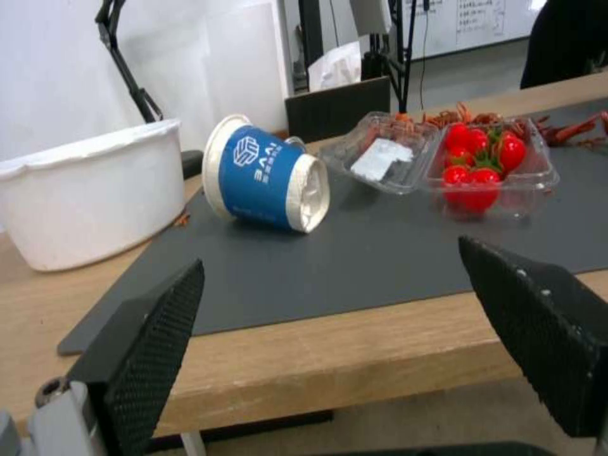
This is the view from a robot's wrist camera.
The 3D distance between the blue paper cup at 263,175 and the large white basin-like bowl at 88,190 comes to 18.2 cm.
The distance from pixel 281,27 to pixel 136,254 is 56.0 cm.
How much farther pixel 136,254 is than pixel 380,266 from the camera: 11.2 cm.
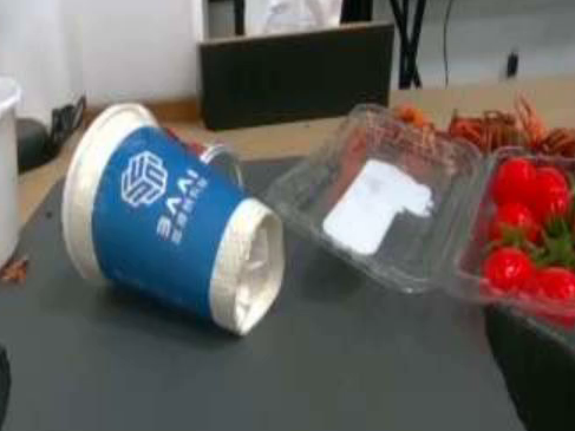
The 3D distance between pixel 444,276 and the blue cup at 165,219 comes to 14.8 cm.
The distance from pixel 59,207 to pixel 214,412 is 30.7 cm.
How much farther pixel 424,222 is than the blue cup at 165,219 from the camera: 8.4 cm.
